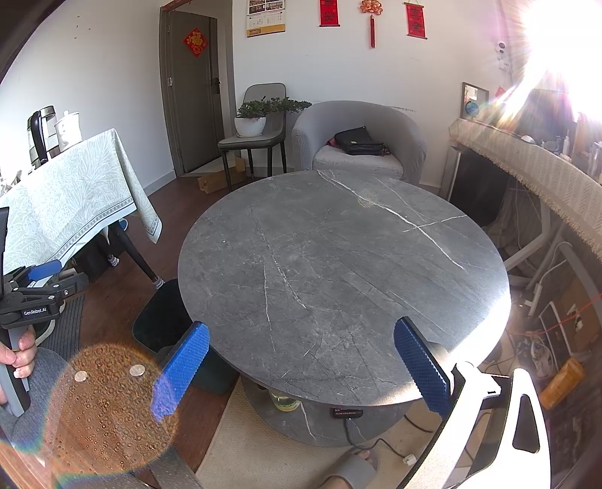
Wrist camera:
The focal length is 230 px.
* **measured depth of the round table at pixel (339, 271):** 24.8 cm.
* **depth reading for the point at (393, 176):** 106.9 cm.
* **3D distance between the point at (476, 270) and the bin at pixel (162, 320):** 71.7 cm.
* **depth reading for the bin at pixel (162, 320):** 55.2 cm.
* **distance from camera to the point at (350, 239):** 29.4 cm.
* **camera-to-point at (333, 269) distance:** 25.2 cm.
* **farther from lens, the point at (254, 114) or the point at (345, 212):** The point at (254, 114).
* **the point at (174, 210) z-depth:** 153.6 cm.
